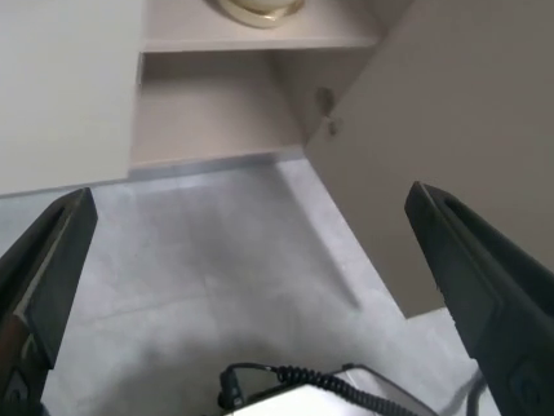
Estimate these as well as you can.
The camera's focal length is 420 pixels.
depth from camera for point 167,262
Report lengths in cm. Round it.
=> Estimated at 78 cm.
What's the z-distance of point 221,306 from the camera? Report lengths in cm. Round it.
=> Depth: 79 cm.
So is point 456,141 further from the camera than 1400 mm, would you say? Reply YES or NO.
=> NO.
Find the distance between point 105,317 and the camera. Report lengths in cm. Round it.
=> Looks like 70 cm.
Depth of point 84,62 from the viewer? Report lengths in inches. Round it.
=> It's about 17 in away.
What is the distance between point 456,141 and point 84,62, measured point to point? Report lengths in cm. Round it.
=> It comes to 48 cm.
